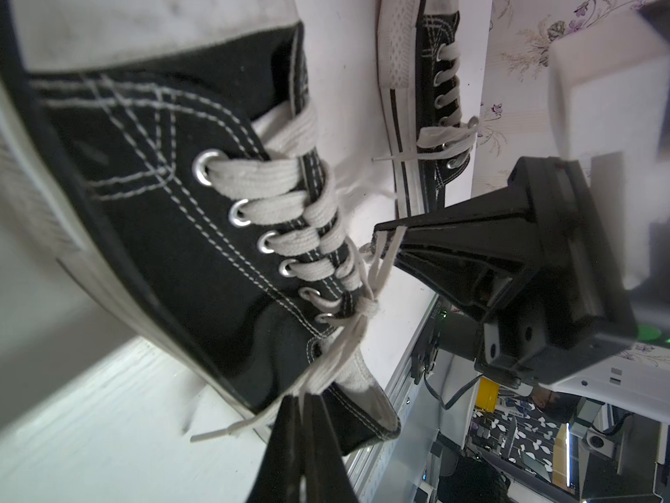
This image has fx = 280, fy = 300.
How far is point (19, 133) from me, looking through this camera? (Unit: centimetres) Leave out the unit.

4.3

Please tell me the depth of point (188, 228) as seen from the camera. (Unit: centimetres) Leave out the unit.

7.3

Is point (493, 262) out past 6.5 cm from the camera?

yes

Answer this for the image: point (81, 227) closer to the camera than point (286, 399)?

yes

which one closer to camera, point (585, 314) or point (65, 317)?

point (65, 317)

